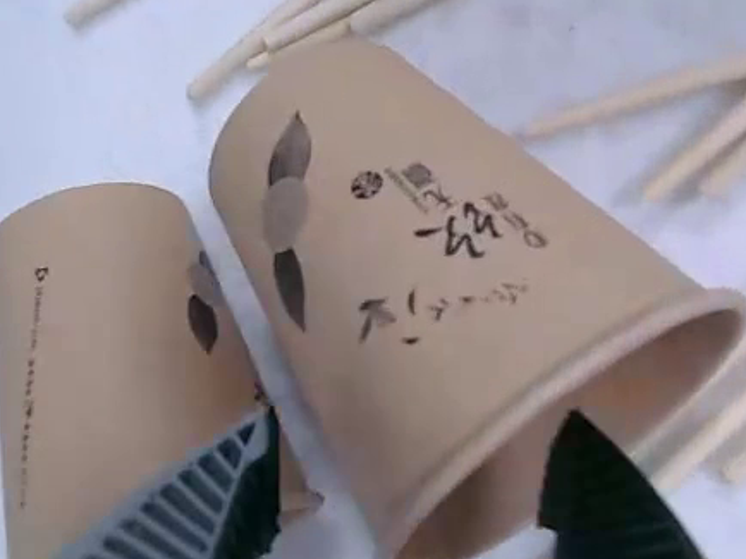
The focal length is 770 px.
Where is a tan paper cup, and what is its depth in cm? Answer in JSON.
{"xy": [451, 296], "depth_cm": 10.8}
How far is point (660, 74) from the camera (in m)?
0.16
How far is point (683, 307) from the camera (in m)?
0.10
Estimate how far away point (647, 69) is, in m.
0.16
